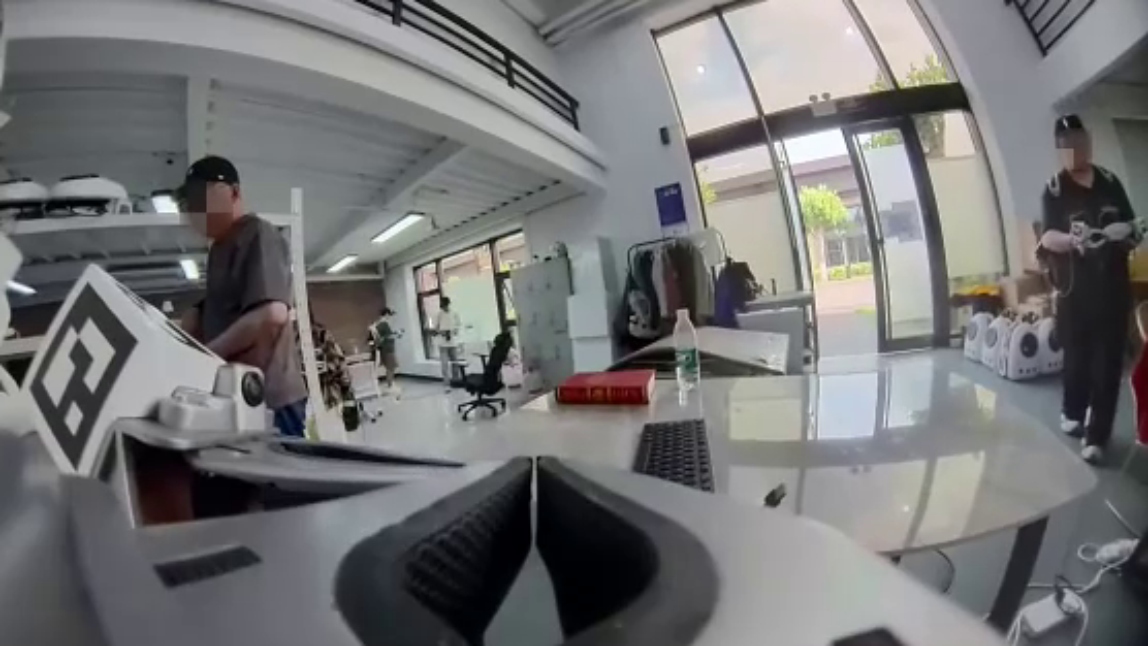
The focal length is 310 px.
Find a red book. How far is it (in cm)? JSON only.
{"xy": [608, 384], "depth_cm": 86.2}
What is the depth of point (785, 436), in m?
0.465
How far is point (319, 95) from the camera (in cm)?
142.3
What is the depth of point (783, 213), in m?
2.821
